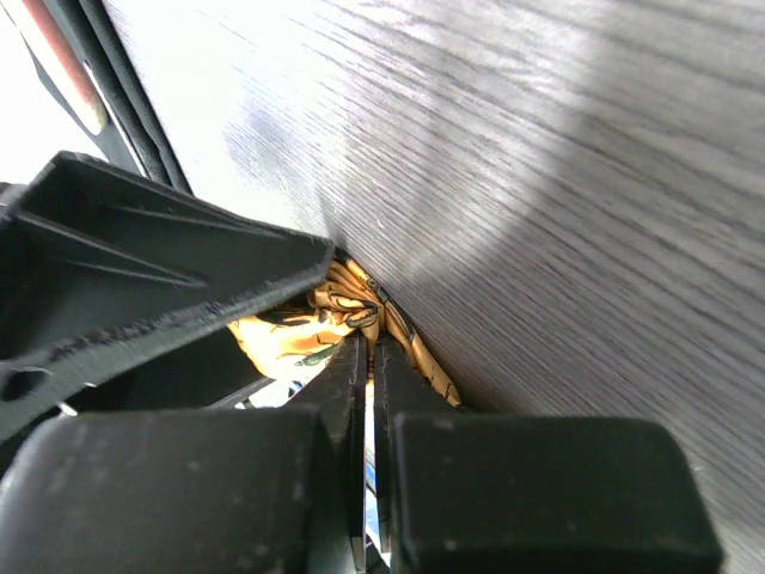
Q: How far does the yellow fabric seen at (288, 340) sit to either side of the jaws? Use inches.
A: left 1.0
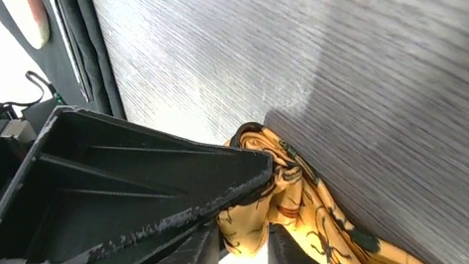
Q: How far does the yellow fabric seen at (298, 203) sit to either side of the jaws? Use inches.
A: right 0.9
